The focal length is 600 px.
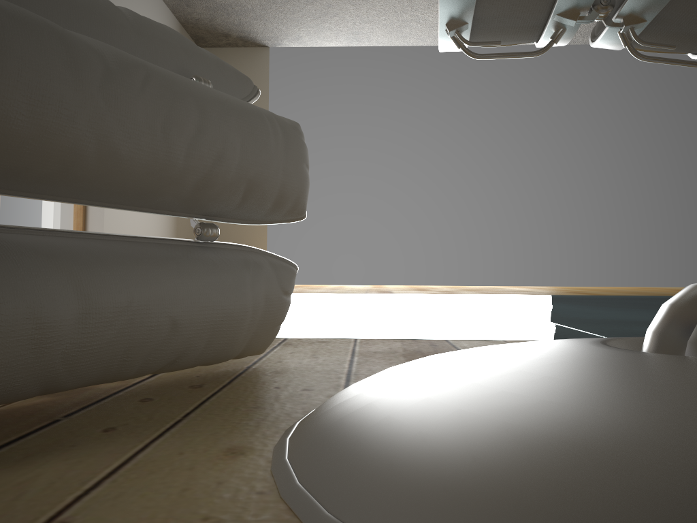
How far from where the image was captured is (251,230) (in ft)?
20.2

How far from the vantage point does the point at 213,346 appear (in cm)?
60

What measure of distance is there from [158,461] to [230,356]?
0.28 m

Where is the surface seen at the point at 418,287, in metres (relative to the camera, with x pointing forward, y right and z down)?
(5.13, 0.59, 0.38)

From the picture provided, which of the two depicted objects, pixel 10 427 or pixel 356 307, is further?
pixel 356 307

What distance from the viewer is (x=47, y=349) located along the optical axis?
43cm

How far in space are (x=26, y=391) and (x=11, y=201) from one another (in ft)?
10.7

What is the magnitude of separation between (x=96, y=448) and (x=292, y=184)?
359mm

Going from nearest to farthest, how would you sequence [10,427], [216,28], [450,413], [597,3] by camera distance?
[450,413] < [10,427] < [597,3] < [216,28]

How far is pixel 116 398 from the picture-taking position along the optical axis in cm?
54

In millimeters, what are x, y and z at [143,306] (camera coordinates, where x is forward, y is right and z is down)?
(504, -171, 53)

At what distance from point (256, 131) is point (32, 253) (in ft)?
0.80

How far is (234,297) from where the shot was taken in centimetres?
60

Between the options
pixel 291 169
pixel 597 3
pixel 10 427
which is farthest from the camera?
pixel 291 169

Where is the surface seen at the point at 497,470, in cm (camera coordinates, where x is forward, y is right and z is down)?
(24, 6, 9)

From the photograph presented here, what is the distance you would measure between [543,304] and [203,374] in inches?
73.0

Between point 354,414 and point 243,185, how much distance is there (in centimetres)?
31

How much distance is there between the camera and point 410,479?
0.26 m

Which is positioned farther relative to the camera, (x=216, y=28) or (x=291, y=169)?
(x=216, y=28)

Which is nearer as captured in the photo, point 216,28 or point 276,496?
point 276,496

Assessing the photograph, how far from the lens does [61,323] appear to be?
0.43m

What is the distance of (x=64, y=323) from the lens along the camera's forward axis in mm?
434

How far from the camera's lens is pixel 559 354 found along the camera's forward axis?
15.0 inches
